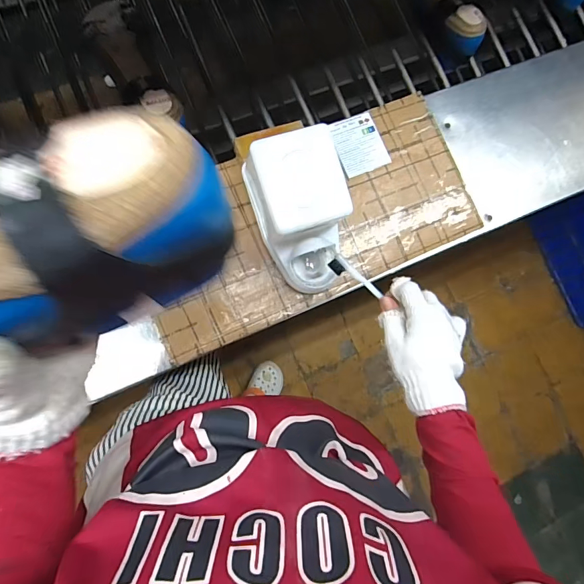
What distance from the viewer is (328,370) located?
1.356 meters

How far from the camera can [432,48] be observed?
0.699 m

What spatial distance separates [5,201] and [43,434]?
0.482 ft

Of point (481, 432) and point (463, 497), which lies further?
point (481, 432)

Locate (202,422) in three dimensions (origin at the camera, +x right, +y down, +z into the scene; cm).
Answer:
(-8.4, 12.2, 36.9)

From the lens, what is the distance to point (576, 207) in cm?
133.3

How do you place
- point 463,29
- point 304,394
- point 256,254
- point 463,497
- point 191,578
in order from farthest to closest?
point 304,394, point 463,29, point 256,254, point 463,497, point 191,578

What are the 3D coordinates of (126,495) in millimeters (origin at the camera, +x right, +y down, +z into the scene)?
(-111, 137, 265)

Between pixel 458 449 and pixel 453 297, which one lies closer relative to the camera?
pixel 458 449

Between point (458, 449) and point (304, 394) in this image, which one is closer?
point (458, 449)

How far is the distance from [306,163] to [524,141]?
426 millimetres

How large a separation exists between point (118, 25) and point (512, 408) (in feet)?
5.194

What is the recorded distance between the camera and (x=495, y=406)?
4.696 feet

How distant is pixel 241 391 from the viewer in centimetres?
129.9

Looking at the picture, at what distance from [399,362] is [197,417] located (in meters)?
0.216

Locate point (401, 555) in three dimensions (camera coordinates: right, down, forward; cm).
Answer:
(6.3, 15.2, 22.8)

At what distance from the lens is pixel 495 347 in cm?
147.9

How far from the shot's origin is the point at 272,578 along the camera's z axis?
8.10 inches

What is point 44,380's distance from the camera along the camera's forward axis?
219 mm

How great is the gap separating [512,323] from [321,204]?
1326 mm

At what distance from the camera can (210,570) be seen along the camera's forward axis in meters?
0.208

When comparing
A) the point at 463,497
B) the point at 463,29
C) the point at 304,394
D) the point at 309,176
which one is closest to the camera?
the point at 463,497

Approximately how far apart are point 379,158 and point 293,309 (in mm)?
263
